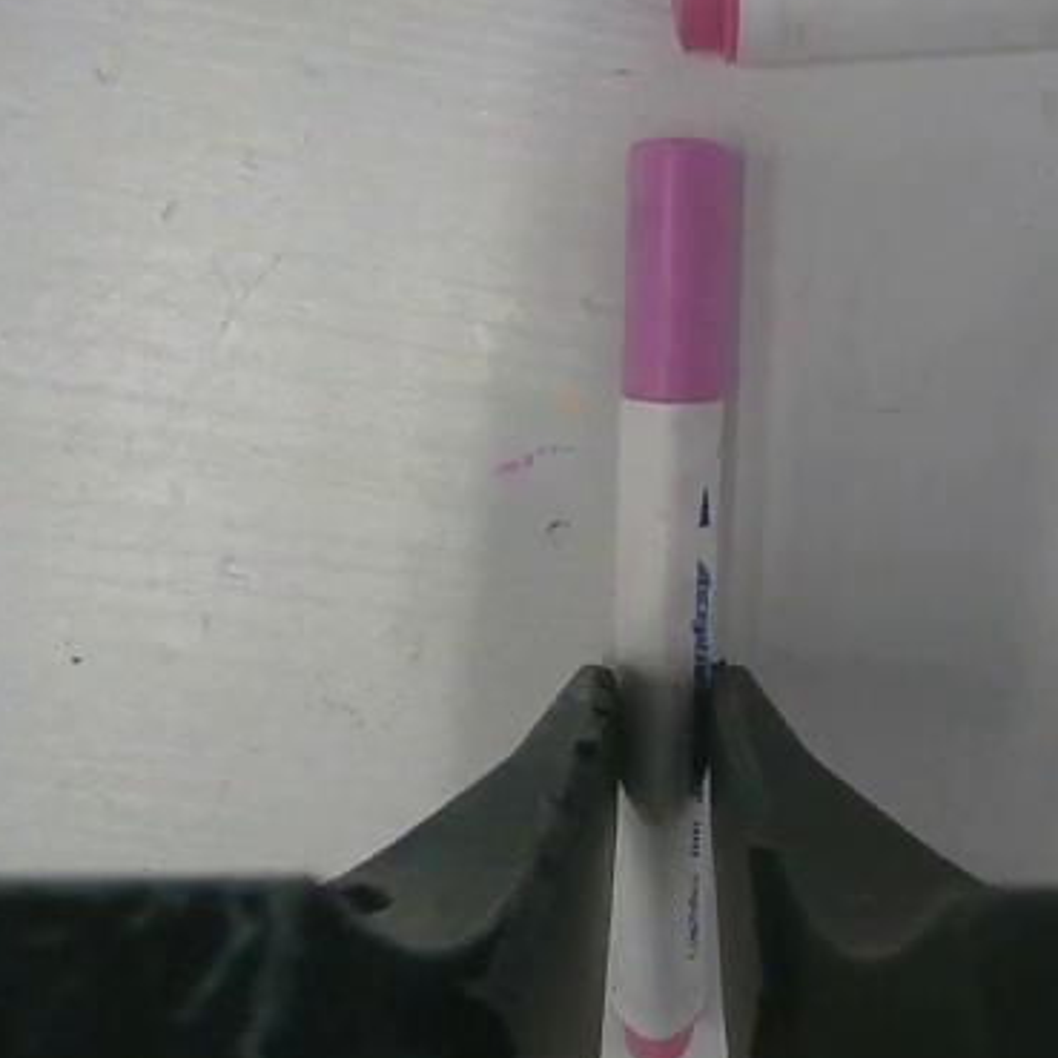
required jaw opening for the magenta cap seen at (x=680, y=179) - 1.4 cm
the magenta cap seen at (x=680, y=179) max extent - 3.1 cm
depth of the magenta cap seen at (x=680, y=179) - 13.0 cm
